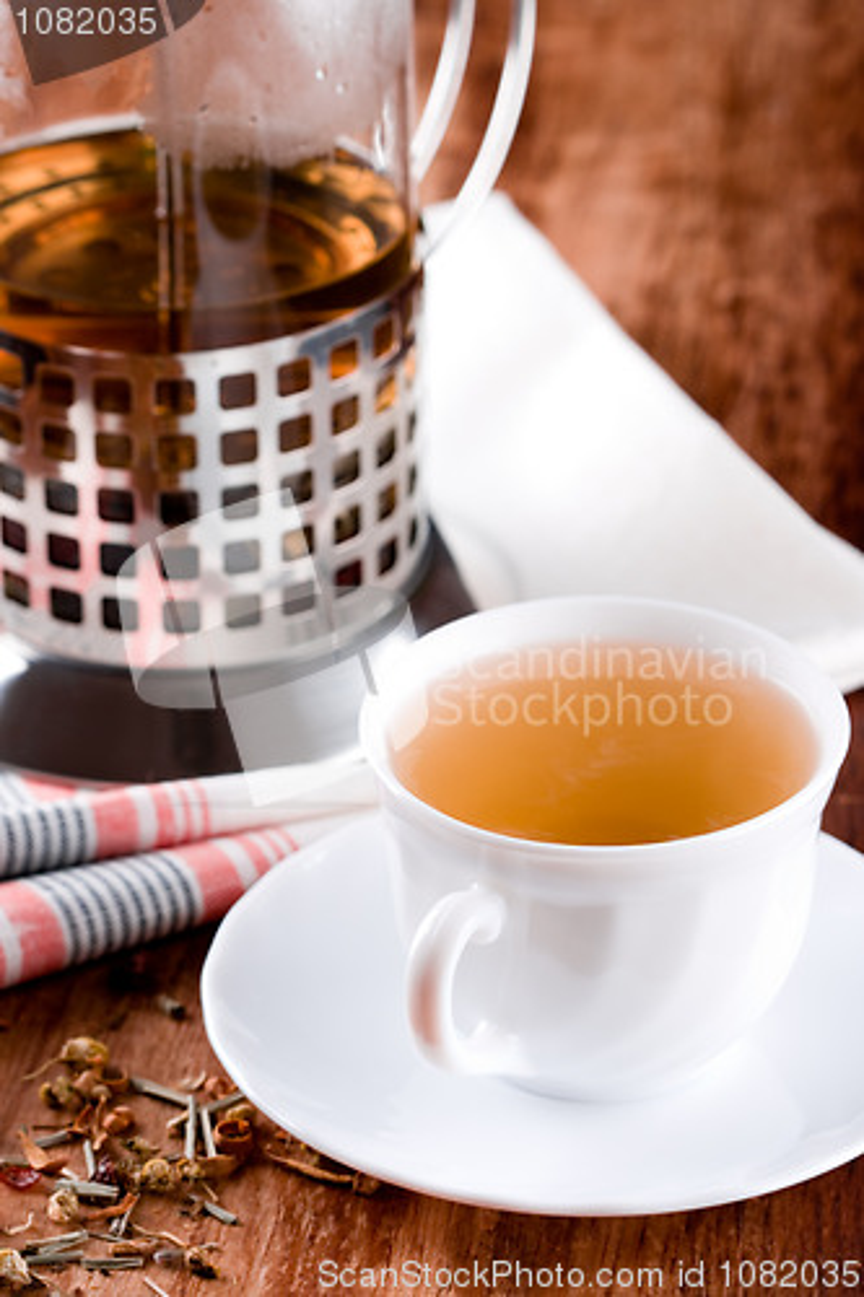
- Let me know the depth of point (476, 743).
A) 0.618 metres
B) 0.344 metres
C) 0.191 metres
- A)
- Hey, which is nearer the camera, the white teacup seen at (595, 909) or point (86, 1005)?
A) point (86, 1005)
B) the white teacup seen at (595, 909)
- B)
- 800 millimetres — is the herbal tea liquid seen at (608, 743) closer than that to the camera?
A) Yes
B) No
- A)
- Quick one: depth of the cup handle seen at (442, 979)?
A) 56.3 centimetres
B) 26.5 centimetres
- A)
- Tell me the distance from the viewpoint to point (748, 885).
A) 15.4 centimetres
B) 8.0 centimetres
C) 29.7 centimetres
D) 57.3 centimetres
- D)
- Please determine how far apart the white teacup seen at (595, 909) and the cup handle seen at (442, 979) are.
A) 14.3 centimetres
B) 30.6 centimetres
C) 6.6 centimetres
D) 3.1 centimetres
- D)
